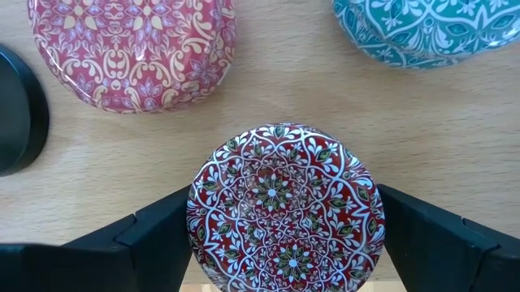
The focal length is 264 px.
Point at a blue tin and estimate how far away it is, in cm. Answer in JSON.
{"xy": [423, 30], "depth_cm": 6.7}
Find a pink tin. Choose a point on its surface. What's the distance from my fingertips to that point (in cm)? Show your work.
Where the fingertips would meet: at (287, 194), depth ≈ 11.0 cm
Pink tin: at (133, 49), depth ≈ 7.9 cm
Forward = object depth - fingertip depth = 7.9 - 11.0 = -3.1 cm
Right of the fingertips ≈ -4.9 cm
Down from the fingertips ≈ -4.9 cm
Straight-line distance = sqrt(forward^2 + right^2 + down^2) = sqrt((-3.1)^2 + (-4.9)^2 + (-4.9)^2) = 7.6 cm
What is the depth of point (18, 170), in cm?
13.3
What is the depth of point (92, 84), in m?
0.08
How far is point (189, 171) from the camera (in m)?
0.12
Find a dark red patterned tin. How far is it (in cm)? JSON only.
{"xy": [283, 206], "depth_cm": 7.9}
